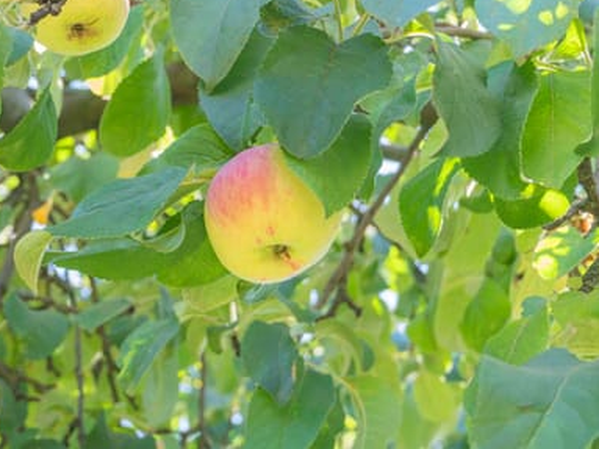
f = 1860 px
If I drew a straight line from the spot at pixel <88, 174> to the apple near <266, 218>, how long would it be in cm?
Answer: Estimated: 41.7 centimeters.
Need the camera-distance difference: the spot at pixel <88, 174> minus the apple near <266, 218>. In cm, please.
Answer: It's 40.3 centimeters deeper.
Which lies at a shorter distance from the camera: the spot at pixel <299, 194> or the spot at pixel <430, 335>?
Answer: That's the spot at pixel <299, 194>.
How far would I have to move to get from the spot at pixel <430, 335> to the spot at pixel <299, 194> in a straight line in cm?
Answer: Approximately 49.8 centimeters.
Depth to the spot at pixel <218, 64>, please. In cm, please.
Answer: Depth: 84.8 centimeters.
